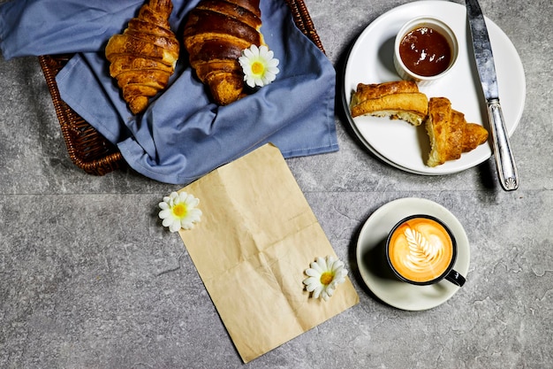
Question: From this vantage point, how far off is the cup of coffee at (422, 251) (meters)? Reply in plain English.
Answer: From the lens, the cup of coffee at (422, 251) is about 0.953 m away.

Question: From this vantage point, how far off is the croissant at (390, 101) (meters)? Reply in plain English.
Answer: From the lens, the croissant at (390, 101) is about 0.973 m away.

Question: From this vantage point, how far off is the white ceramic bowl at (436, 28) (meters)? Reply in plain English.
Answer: From the lens, the white ceramic bowl at (436, 28) is about 0.994 m away.

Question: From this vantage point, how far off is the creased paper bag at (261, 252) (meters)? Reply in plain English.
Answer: From the lens, the creased paper bag at (261, 252) is about 1.024 m away.

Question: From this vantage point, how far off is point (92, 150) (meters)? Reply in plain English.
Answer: From the lens, point (92, 150) is about 1.016 m away.

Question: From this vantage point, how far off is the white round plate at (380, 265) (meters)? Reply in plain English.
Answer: From the lens, the white round plate at (380, 265) is about 1.012 m away.

